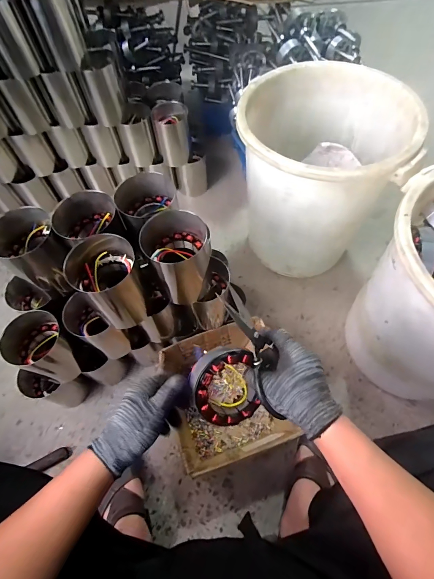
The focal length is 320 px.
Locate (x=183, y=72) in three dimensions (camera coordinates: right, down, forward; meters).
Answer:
(-0.142, -0.905, 1.338)

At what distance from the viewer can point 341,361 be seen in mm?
922

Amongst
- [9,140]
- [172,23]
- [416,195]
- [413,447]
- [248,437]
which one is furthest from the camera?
[172,23]

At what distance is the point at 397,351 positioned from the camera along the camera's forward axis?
71.8cm

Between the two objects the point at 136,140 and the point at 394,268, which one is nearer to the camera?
the point at 394,268

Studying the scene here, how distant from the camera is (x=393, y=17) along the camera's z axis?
199.8cm

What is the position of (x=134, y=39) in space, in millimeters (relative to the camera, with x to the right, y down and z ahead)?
(-283, -863, 1104)

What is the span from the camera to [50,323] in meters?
0.735

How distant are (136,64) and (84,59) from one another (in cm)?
32.1

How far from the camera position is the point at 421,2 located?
195.7cm

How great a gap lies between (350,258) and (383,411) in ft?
1.574

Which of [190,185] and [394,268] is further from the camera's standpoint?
[190,185]

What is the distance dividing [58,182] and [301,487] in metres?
1.230

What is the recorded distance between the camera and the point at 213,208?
4.028 ft

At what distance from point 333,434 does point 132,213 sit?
22.09 inches

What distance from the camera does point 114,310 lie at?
0.632m

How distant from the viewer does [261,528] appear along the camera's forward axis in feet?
2.455

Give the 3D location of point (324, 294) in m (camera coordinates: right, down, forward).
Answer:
(0.344, 0.015, 1.020)

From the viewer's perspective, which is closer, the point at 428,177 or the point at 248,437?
the point at 428,177

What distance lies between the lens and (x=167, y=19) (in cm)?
141.9

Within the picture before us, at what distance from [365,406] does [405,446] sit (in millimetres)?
463

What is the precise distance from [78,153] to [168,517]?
1.143m

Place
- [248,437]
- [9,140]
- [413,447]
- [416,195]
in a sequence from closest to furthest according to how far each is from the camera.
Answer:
[413,447], [416,195], [248,437], [9,140]
